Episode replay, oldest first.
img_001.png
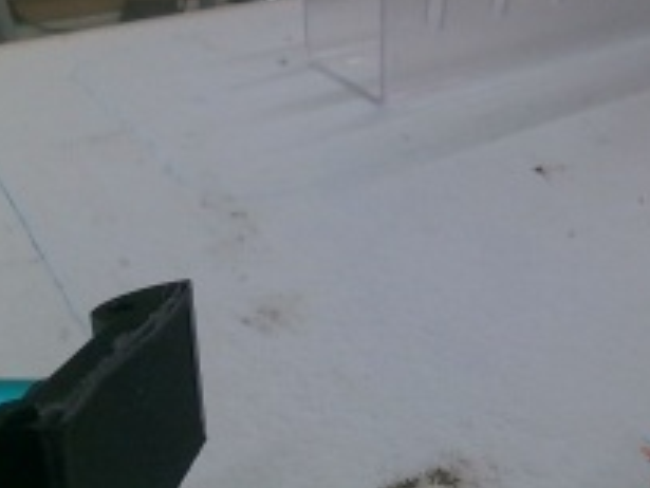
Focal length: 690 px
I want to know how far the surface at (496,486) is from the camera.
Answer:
Estimated at 148 mm.
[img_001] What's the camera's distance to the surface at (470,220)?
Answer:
Approximately 237 mm.
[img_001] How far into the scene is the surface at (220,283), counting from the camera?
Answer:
I'd estimate 213 mm.
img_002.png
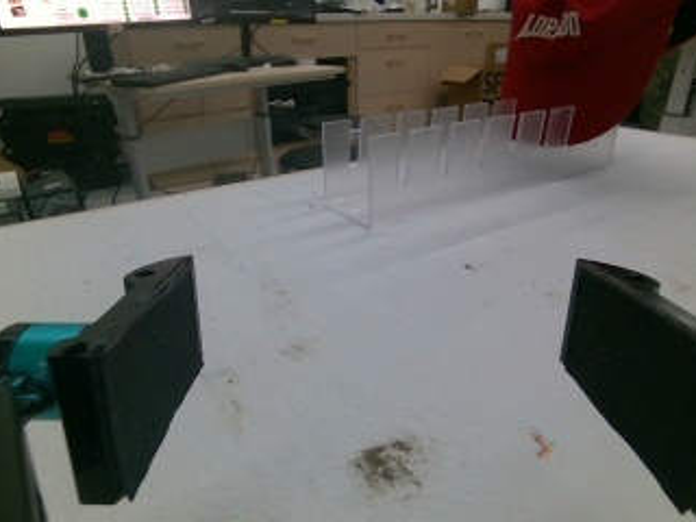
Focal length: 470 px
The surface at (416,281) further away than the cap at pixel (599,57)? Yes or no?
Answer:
no
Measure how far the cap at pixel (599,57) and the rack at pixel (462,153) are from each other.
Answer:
Straight line: 170 mm.
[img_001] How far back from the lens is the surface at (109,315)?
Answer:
Depth: 92 mm.
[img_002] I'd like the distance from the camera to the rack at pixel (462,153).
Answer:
Somewhere near 370 mm.
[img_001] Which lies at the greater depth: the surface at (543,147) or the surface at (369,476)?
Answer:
The surface at (543,147), I'd say.
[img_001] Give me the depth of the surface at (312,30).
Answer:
About 354 mm.
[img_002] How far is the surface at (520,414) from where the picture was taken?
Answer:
Somewhere near 185 mm.
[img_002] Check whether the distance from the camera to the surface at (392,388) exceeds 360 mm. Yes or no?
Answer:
no
